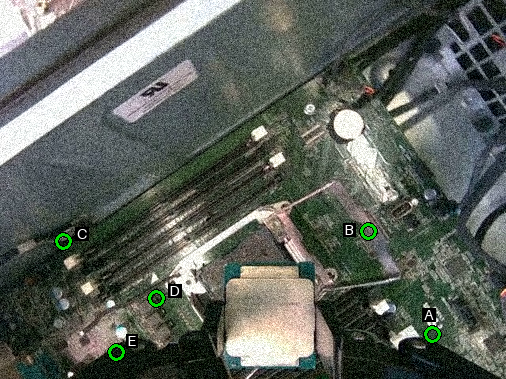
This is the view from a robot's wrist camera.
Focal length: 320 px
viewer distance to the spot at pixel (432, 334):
213mm
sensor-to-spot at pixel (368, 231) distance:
214mm
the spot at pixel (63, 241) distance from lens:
205mm
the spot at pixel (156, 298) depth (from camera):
217mm
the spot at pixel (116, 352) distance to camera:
103mm
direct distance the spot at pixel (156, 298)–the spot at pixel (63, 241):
72mm
